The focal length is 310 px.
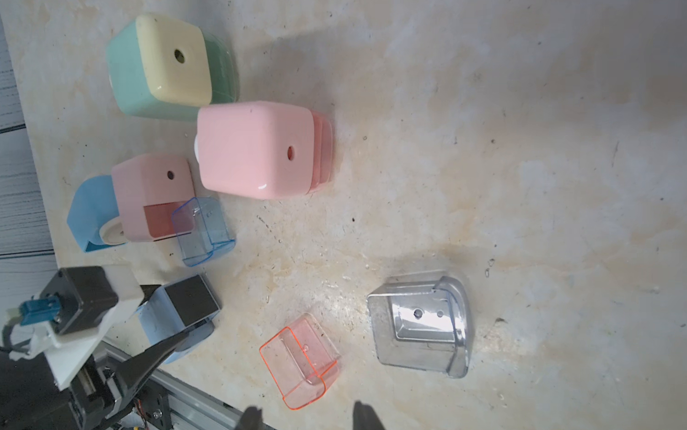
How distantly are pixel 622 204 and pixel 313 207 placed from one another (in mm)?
186

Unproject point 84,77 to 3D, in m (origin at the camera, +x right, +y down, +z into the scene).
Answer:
(-0.345, -0.170, 0.385)

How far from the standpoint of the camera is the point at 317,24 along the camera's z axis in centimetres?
23.2

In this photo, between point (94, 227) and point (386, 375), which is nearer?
point (386, 375)

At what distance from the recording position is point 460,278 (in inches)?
8.47

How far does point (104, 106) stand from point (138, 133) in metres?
0.076

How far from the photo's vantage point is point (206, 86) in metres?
0.235

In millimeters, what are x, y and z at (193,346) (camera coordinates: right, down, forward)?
(-173, 141, 327)

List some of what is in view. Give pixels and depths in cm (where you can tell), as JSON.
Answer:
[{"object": "orange tray", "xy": [299, 358], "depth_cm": 28.9}, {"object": "grey tray", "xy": [422, 320], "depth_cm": 22.8}, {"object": "small pink sharpener", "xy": [148, 197], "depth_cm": 27.3}, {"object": "clear blue tray", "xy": [202, 231]}]

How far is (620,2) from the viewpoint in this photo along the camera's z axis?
0.545 ft

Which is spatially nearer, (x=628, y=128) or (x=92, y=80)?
(x=628, y=128)

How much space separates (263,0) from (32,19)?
17.43 inches

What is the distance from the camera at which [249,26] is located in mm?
258

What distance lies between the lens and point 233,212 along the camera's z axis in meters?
0.300

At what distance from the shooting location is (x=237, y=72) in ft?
0.890

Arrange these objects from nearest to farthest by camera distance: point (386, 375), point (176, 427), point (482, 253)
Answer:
point (482, 253) < point (386, 375) < point (176, 427)

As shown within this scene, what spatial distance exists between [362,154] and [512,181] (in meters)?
0.095

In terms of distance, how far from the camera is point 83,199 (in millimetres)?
328
